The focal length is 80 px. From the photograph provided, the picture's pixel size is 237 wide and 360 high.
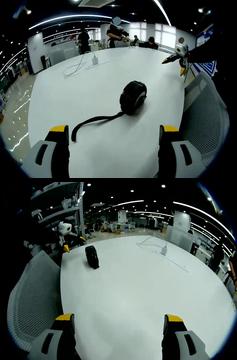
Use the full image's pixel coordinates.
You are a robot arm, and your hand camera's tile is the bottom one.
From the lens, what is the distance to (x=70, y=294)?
0.221m

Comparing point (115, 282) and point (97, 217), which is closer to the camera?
point (115, 282)

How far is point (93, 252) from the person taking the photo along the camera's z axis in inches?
12.31

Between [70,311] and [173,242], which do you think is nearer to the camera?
[70,311]

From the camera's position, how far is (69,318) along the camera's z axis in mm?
81

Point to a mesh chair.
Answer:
(30, 297)

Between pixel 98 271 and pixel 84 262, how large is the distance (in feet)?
0.421

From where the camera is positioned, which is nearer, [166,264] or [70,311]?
[70,311]

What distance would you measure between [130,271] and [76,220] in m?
1.547

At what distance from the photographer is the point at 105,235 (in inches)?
137.51

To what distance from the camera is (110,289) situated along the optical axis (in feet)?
0.808

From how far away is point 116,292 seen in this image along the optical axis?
9.29 inches

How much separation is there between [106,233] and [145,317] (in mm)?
4786

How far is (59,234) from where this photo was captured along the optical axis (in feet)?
0.962

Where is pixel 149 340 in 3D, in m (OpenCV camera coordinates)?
(0.070, 0.148, 0.127)

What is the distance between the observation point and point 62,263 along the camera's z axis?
374mm

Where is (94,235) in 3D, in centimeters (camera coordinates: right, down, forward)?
(-128.9, -218.5, 363.7)

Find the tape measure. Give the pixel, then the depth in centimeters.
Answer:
[92, 257], 31.4 centimeters

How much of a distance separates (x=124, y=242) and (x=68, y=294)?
0.569 m
